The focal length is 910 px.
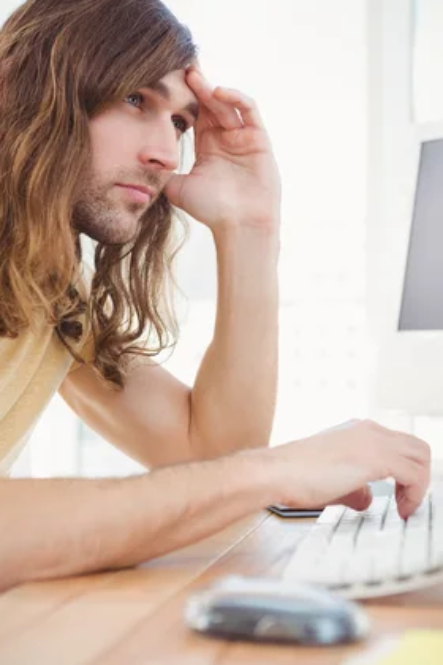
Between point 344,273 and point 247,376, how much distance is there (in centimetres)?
117

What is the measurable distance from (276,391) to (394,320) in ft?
0.74

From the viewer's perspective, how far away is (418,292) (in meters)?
1.45

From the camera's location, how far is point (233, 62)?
277 cm

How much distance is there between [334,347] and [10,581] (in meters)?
1.96

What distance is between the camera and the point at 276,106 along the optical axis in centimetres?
267

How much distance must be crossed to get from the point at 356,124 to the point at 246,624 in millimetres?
2153

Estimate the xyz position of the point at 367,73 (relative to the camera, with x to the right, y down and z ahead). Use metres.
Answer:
(0.40, -0.70, 2.49)

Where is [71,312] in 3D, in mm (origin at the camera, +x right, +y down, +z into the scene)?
(-244, -32, 1485)

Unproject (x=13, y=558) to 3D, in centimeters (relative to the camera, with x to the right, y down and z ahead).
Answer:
(-17, 19, 74)

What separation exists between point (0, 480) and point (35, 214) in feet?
2.14

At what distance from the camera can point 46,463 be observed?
10.5 feet

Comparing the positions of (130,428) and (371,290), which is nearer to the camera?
(130,428)

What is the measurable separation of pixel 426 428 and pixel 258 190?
990mm

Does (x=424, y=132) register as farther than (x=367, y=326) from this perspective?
No

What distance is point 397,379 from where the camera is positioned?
1448mm

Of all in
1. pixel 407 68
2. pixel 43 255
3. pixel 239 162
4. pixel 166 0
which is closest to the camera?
pixel 43 255

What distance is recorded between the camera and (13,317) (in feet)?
4.23

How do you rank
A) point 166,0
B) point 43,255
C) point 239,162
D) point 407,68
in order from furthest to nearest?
point 166,0 > point 407,68 > point 239,162 > point 43,255

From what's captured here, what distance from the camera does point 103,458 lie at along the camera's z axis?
311cm

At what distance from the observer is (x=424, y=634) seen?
529 mm

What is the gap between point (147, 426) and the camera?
1487mm

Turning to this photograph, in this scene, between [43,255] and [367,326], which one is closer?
[43,255]
